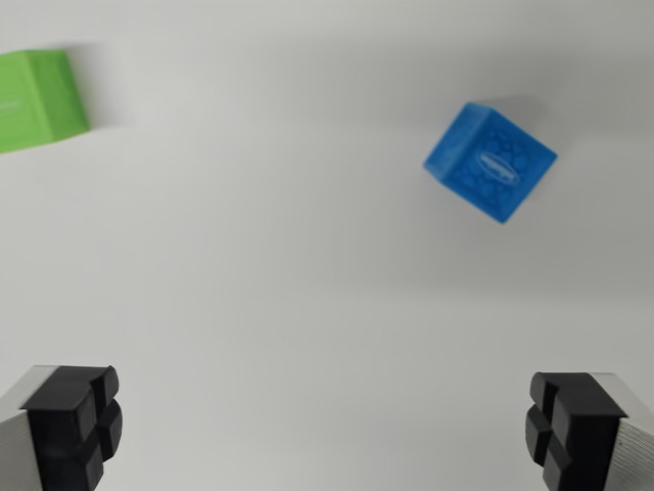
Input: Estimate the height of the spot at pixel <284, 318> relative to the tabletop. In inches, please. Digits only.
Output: 0.0
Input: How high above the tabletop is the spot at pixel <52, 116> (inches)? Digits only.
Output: 1.7
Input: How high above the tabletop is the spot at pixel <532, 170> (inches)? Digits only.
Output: 1.9
